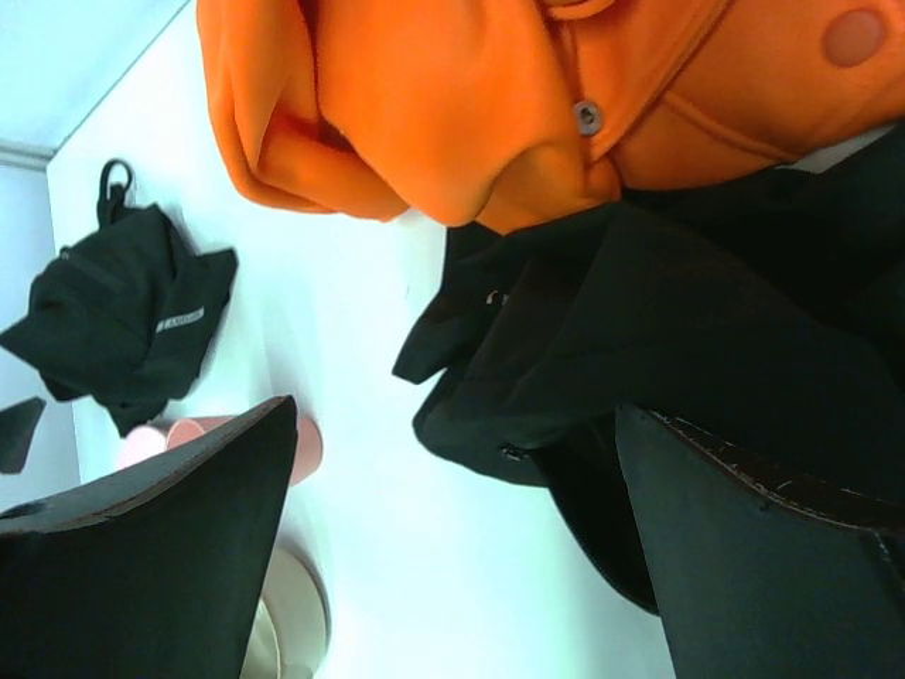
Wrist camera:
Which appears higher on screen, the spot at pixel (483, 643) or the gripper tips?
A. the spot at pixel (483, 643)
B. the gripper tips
B
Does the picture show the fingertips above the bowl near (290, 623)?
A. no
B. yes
B
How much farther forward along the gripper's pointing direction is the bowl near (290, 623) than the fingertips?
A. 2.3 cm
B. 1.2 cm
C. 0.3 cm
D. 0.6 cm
A
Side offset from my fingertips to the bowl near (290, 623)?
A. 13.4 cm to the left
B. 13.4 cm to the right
A
